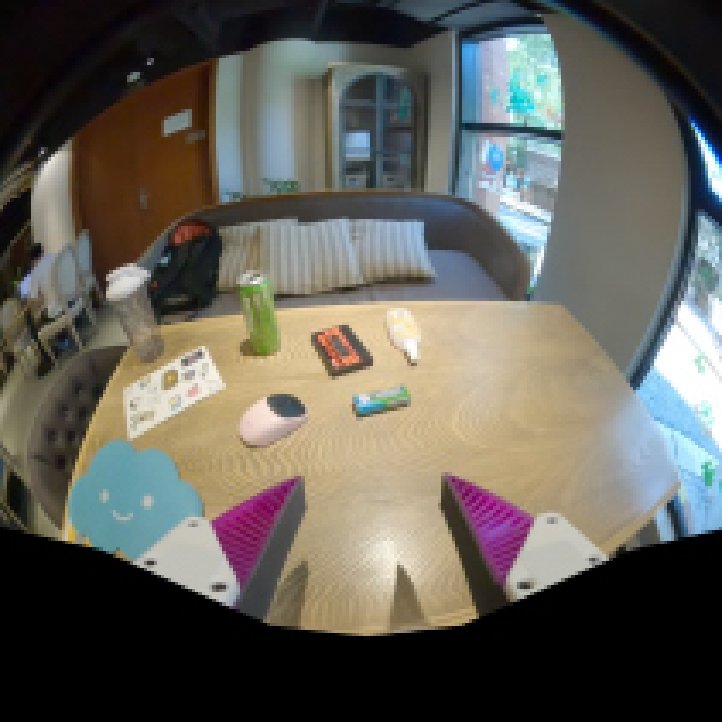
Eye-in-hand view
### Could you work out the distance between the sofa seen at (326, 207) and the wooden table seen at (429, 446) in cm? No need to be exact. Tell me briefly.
About 136 cm.

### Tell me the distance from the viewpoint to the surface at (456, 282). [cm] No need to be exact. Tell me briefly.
Looks like 121 cm.

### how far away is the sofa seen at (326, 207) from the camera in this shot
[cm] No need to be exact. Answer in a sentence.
It's roughly 138 cm from the lens.

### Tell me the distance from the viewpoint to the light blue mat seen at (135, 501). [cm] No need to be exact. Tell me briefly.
Approximately 30 cm.

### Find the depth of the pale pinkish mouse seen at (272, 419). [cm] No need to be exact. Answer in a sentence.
I'd estimate 40 cm.

